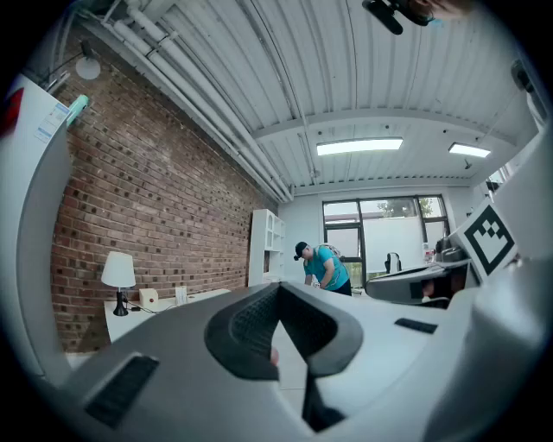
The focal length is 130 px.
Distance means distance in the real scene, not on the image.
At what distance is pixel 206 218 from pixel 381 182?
3.480m

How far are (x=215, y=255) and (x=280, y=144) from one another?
5.873 ft

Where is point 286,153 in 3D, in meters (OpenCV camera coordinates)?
(0.169, -1.122, 2.007)

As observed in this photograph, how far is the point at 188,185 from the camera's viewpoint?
1.077 m

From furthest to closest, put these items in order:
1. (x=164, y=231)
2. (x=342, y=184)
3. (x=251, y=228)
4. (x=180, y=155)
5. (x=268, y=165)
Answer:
(x=342, y=184)
(x=251, y=228)
(x=268, y=165)
(x=180, y=155)
(x=164, y=231)

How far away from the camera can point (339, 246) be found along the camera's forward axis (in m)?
2.825

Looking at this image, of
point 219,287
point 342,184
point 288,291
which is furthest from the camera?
point 342,184

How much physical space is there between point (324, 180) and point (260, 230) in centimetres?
191.4

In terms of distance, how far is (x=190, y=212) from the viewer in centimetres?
109.8

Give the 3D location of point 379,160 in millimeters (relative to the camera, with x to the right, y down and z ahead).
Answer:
(1911, -1129, 1910)

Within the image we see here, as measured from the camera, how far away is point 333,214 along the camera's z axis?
3004mm

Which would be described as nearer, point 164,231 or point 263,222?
point 164,231

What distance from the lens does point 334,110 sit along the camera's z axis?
117.1 centimetres

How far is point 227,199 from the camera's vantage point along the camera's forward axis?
1587mm

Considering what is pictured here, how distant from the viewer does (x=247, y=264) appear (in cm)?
193.8

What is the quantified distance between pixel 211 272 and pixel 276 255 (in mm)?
1357

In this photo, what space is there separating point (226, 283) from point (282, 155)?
2.106m

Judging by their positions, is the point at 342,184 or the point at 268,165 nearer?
the point at 268,165

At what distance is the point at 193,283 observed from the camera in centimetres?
106.5

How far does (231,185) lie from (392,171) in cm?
318.0

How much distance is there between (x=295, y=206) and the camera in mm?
3111

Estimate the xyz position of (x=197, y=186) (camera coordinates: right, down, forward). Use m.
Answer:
(-0.785, -0.342, 1.167)

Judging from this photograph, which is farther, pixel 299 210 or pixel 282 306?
pixel 299 210
